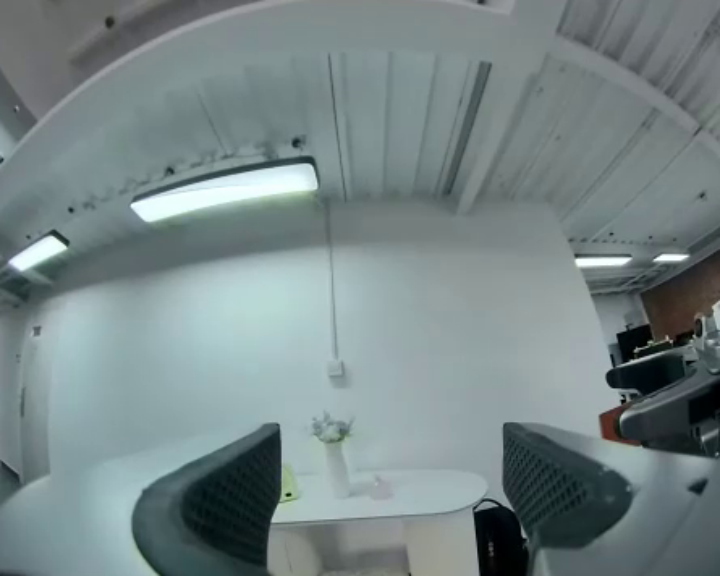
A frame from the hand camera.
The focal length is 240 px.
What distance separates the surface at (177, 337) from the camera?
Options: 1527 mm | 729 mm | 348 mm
1527 mm
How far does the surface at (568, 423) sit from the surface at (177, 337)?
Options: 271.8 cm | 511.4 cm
271.8 cm
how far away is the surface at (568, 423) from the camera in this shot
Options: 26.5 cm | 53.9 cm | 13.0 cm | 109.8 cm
109.8 cm
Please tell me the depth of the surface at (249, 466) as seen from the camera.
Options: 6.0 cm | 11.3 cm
6.0 cm
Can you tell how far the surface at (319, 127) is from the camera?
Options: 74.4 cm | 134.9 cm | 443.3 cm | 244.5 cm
134.9 cm
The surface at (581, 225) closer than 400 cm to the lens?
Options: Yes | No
Yes
